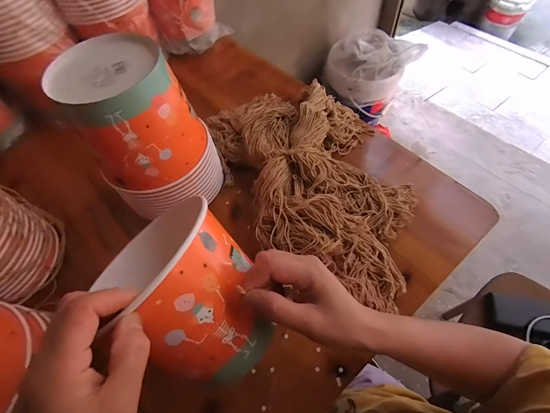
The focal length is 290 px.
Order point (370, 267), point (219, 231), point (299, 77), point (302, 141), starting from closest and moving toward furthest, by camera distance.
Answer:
point (219, 231)
point (370, 267)
point (302, 141)
point (299, 77)

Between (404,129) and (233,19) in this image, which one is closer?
(233,19)

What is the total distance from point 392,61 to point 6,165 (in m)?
1.21

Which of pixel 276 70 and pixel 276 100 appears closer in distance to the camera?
pixel 276 100

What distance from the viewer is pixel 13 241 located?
38.5 cm

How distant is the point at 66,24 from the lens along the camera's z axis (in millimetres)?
556

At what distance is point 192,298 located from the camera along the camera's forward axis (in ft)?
0.76

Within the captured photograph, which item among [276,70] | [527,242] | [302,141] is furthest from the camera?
[527,242]

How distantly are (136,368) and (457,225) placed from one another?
0.44 metres

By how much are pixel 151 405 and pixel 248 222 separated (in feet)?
0.86

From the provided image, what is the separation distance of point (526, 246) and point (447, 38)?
170.2 centimetres

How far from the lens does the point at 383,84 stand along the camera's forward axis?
3.759 feet

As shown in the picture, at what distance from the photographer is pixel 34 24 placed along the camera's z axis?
0.48 metres

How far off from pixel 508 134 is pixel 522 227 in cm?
70.4

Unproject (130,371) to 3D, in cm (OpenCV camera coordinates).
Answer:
(-8.9, 10.2, 18.0)

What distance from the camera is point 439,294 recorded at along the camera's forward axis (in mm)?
1035

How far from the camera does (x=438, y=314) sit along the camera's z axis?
3.300ft

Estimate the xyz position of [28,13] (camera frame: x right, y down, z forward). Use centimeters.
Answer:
(-39.3, -30.7, 47.5)

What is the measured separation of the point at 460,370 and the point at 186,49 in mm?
790

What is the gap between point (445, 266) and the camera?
1.306 feet

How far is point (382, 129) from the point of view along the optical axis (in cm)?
120.1

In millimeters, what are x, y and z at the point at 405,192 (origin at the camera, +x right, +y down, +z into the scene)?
(199, -20, 441)

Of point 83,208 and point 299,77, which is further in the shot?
point 299,77
